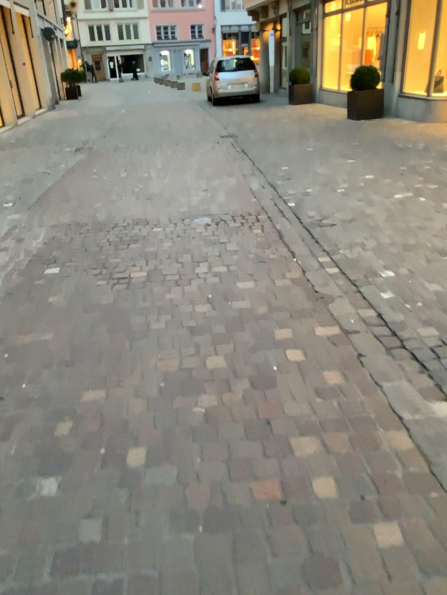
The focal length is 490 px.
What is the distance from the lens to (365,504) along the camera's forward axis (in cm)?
158

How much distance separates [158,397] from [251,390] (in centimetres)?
41

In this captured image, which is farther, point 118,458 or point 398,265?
point 398,265

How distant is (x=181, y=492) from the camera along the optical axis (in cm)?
165

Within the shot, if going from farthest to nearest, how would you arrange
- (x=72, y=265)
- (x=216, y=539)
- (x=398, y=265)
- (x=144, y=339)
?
(x=72, y=265) > (x=398, y=265) > (x=144, y=339) > (x=216, y=539)

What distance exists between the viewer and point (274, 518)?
1538 mm

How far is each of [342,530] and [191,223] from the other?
133 inches

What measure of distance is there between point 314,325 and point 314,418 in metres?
0.79

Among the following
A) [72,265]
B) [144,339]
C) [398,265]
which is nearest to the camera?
[144,339]

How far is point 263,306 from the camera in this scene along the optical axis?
2904 millimetres

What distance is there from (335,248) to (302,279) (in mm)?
642

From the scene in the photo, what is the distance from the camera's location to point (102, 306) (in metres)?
3.00

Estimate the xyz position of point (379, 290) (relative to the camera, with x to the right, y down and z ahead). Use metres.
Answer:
(0.97, 0.00, 3.04)

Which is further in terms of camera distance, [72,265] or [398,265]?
[72,265]

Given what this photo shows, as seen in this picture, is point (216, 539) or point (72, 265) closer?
point (216, 539)

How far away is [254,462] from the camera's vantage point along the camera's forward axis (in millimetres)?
1759

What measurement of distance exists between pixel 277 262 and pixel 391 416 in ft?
5.77

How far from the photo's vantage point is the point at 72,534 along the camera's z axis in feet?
4.98

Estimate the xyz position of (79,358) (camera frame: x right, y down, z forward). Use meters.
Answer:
(-0.72, 0.34, 2.47)

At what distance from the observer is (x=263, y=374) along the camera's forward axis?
227 cm

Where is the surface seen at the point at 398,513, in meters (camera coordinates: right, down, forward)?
(0.55, 0.70, 1.54)

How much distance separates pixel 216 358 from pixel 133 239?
2.07m

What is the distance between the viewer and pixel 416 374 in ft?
7.29
